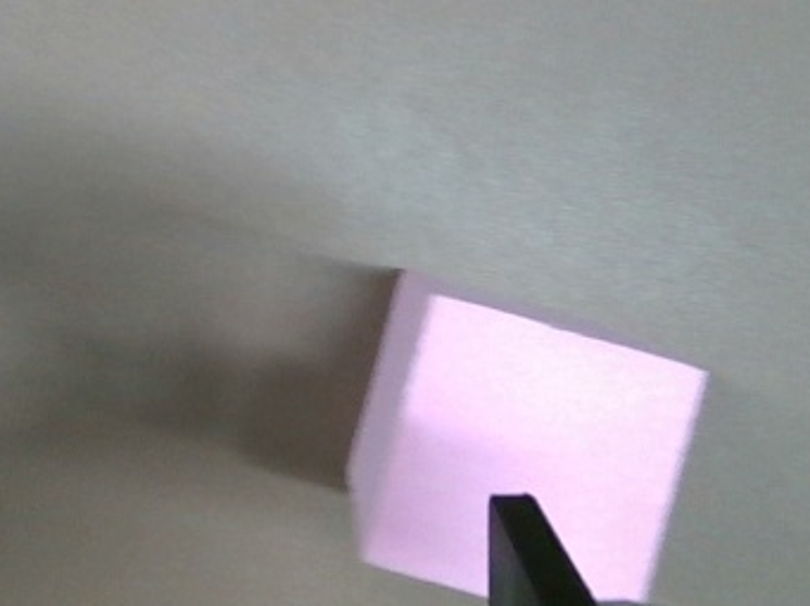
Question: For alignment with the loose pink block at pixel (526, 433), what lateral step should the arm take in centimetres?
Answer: 6.3 right

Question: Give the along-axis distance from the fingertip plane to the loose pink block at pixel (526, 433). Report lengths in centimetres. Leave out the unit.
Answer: 3.1

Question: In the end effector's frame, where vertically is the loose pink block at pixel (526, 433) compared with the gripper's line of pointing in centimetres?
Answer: 0.1 up

